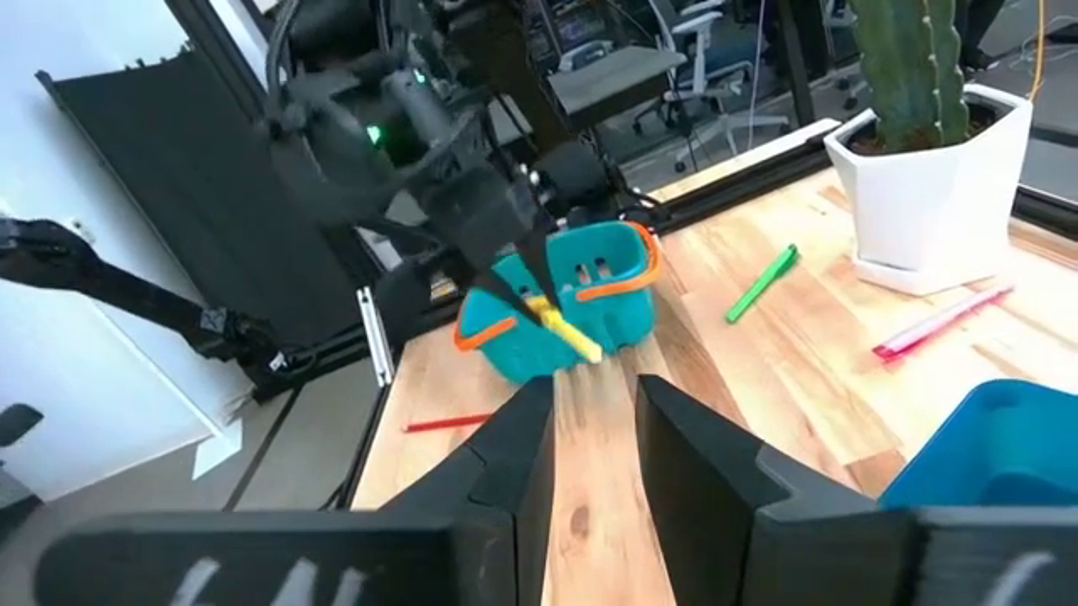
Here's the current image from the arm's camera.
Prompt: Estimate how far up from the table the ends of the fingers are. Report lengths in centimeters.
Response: 28.0

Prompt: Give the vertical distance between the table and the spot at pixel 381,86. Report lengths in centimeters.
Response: 34.7

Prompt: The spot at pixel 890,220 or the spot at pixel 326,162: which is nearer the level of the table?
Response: spot at pixel 890,220

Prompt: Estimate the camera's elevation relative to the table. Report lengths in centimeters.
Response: 34.7

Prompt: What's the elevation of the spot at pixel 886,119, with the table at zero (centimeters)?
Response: 15.3

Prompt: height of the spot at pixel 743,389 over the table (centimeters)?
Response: 0.0

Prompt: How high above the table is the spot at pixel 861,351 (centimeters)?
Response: 0.0

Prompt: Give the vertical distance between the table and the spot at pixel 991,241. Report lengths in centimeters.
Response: 3.4

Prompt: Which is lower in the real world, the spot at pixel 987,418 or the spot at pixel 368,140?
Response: spot at pixel 987,418

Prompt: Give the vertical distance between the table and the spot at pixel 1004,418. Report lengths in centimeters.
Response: 4.3

